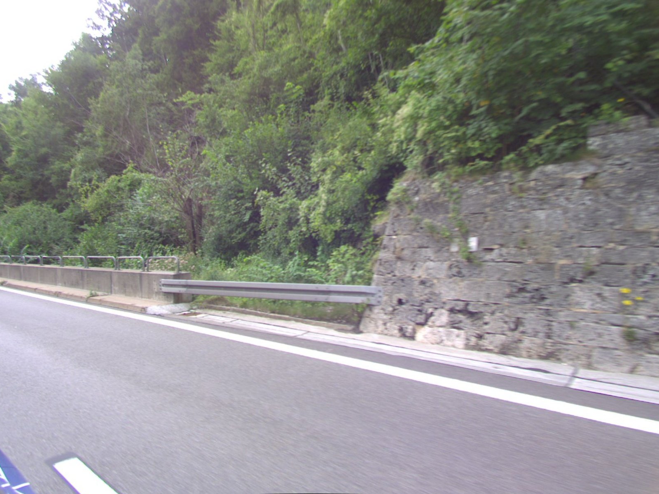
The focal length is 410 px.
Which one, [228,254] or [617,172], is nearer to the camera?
[617,172]

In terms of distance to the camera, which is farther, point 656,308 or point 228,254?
point 228,254

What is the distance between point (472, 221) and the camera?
633 cm

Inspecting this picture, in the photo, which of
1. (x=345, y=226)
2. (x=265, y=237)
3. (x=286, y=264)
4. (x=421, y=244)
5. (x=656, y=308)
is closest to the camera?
(x=656, y=308)

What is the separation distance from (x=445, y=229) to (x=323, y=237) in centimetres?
479

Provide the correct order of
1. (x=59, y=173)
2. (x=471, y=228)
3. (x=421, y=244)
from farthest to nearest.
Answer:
(x=59, y=173) > (x=421, y=244) > (x=471, y=228)

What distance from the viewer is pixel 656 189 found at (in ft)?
16.6

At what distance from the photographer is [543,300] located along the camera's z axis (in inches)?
212

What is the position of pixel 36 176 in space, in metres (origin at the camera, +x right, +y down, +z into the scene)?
(-30.40, -7.12, 41.38)

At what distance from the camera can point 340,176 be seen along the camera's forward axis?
432 inches

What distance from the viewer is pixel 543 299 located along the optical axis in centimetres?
541

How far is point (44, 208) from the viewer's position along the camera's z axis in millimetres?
36898

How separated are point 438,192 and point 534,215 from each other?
155 centimetres

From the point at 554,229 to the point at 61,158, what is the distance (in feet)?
158

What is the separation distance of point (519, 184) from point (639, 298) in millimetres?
2086

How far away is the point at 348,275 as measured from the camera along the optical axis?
862cm

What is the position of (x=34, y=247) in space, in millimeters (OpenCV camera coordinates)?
(-23820, 45, 32283)

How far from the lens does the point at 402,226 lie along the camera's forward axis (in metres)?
7.08

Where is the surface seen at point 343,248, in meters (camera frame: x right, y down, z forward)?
(0.36, 0.05, 10.72)

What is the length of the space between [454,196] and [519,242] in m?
1.24

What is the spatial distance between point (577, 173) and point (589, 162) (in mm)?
186

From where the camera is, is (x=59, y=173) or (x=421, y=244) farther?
(x=59, y=173)

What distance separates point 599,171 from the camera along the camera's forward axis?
5425mm
